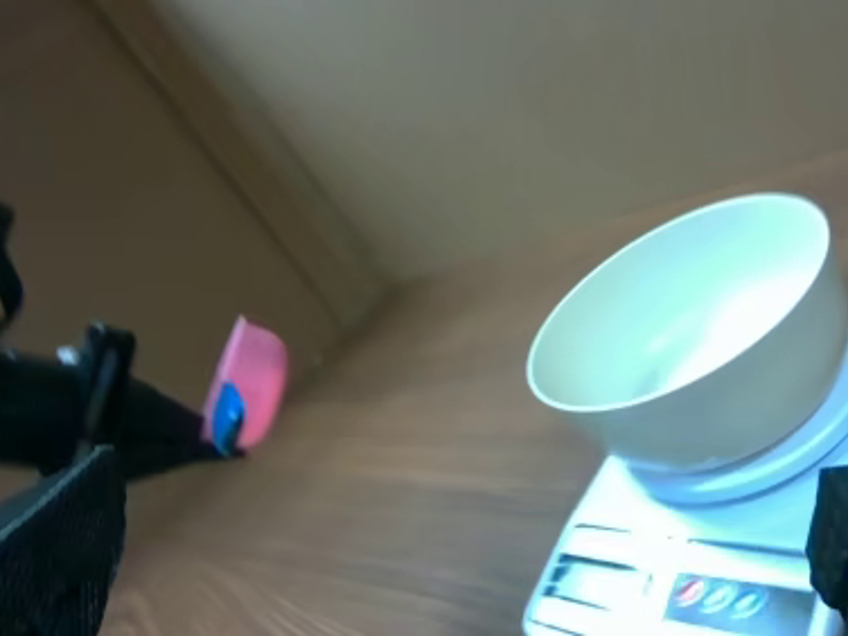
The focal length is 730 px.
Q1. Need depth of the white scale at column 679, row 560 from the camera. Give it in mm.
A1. 333

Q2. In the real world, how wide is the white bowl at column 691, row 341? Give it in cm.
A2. 13.4

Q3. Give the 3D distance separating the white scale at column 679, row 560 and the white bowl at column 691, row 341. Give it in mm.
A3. 137

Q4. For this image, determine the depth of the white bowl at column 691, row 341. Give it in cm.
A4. 43.5

